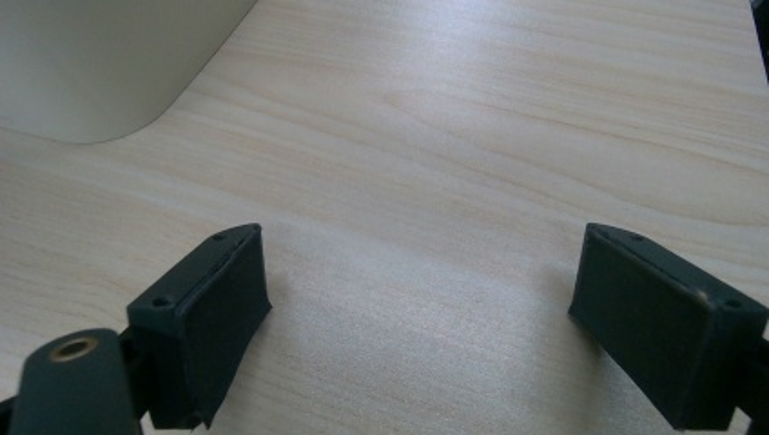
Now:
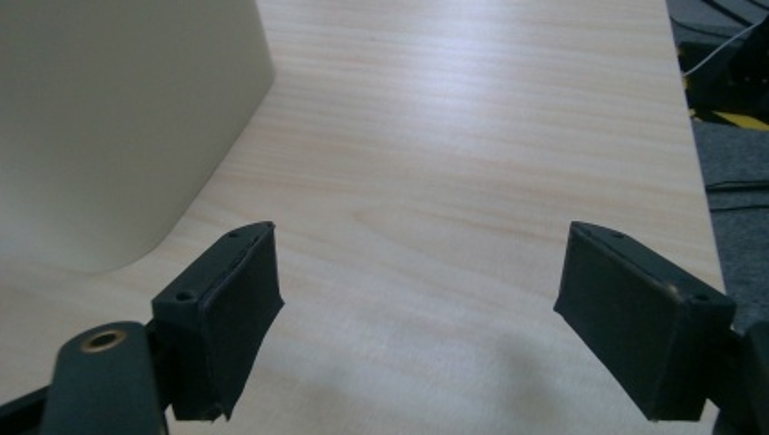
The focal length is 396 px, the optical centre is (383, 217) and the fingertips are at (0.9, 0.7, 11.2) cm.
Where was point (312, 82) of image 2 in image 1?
out of view
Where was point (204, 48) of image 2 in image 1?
out of view
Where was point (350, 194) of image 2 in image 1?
[378, 77]
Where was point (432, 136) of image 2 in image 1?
[463, 23]
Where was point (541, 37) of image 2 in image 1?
out of view
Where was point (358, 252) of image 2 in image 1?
[389, 135]
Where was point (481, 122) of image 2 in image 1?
[519, 11]
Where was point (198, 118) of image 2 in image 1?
out of view
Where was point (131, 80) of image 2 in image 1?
out of view
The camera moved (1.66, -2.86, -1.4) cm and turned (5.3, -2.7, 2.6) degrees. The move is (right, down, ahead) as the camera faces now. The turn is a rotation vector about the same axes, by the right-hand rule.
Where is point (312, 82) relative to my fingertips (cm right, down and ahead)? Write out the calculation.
Same point in image 1: out of view, so can't triangulate
Estimated depth ≈ 20.6 cm
Right of the camera = (x - centre x) · depth / focal length = (312 - 383) · 20.6 / 396 = -3.7 cm
Down from the camera = (y - centre y) · depth / focal length = (82 - 217) · 20.6 / 396 = -7.0 cm
Offset = (right, down, depth) - fingertips = (-3.7, -7.0, 20.6) - (0.9, 0.7, 11.2) = (-4.6, -7.7, 9.4) cm
Between the fingers? no
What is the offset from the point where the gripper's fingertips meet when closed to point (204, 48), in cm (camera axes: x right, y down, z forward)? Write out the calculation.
Same point in image 1: out of view, so can't triangulate
Estimated depth ≈ 15.2 cm
Right of the camera ≈ -7.0 cm
Down from the camera ≈ -6.6 cm
Offset = (right, down, depth) - fingertips = (-7.0, -6.6, 15.2) - (0.9, 0.7, 11.2) = (-7.9, -7.3, 4.0) cm
Between the fingers? no
